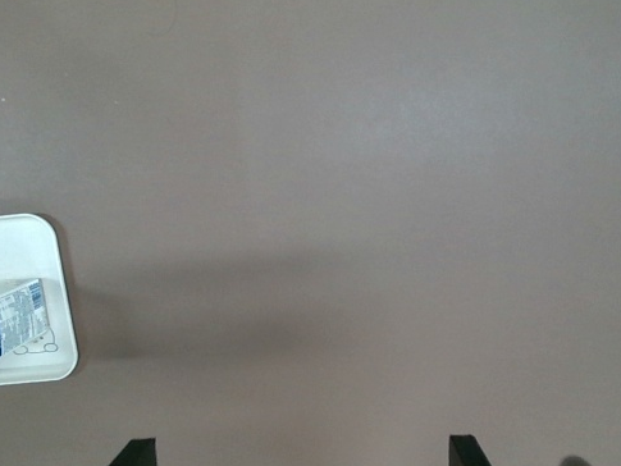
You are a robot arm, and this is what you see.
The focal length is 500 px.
### What's the camera depth reading for pixel x=587, y=234? Use mm. Digits only.
600

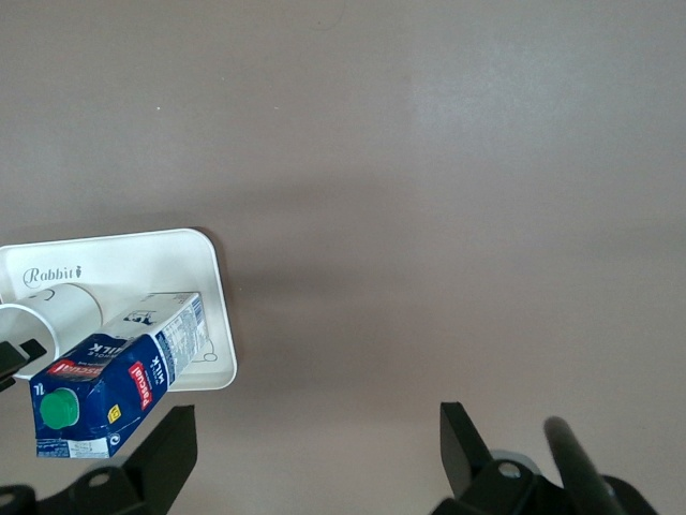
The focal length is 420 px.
### What's the camera depth reading for pixel x=237, y=134? Use mm. Digits only.
472

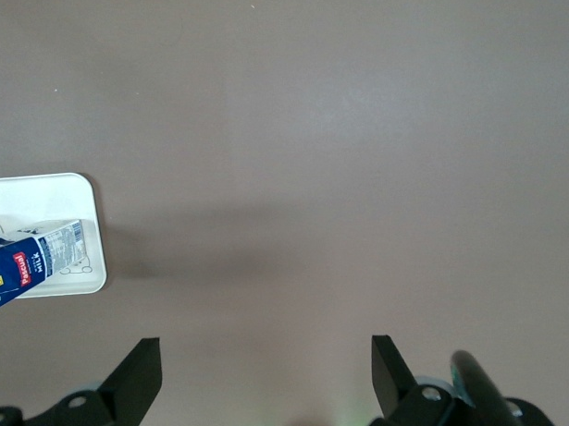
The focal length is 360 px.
### What's the camera depth reading for pixel x=409, y=273? Use mm. Digits only.
641

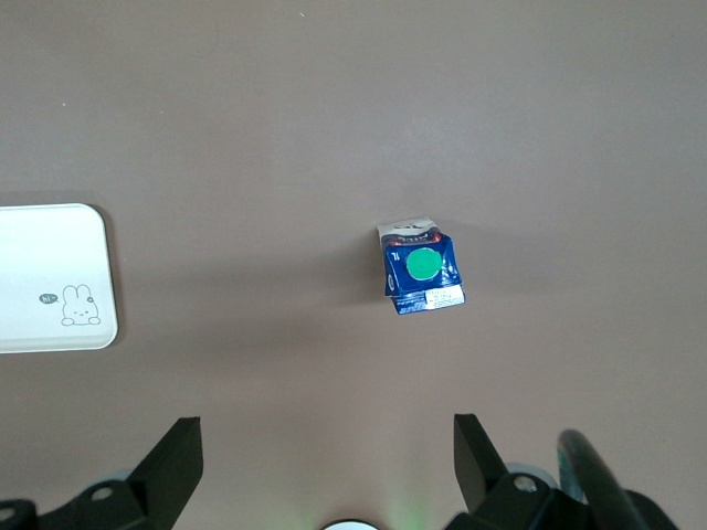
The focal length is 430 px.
### What's the camera depth reading for pixel x=597, y=82? Use mm. Digits only.
595

